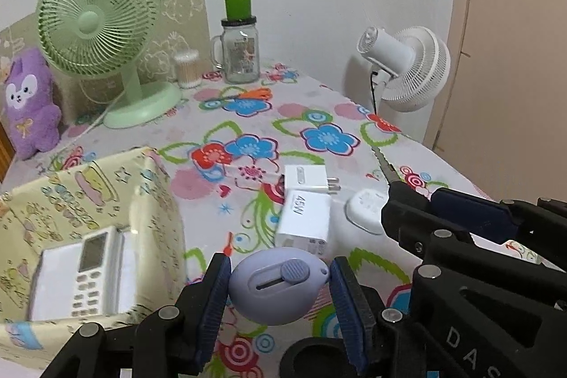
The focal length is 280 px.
### Considering only width, is the lavender egg-shaped utility knife at [277, 285] too wide to pass between fingers opened to 7 cm?
no

### Camera-relative depth: does the lavender egg-shaped utility knife at [277, 285] move closer or farther to get to the white oval case at [366, 209]?
farther

### Toward which side of the frame must the lavender egg-shaped utility knife at [277, 285] be moved to get to the white remote at [93, 275]? Say left or right.
left

### Depth relative to the camera, the white fan at [407, 67] vs the green fan at [104, 24]: closer or farther?
farther

### Is the cotton swab jar at [187, 69] supposed to come closer to the camera or go farther from the camera to get to the white remote at [93, 275]?
closer

### Is the green fan at [104, 24] sitting left or right of the white oval case at [366, 209] in the photo?
left

### In screen terms, is the cotton swab jar at [187, 69] up or down from the lavender egg-shaped utility knife at [277, 285]?
up

### Could you check if the white fan at [407, 67] is to the left or right of the cotton swab jar at [187, 69] in this image?
right

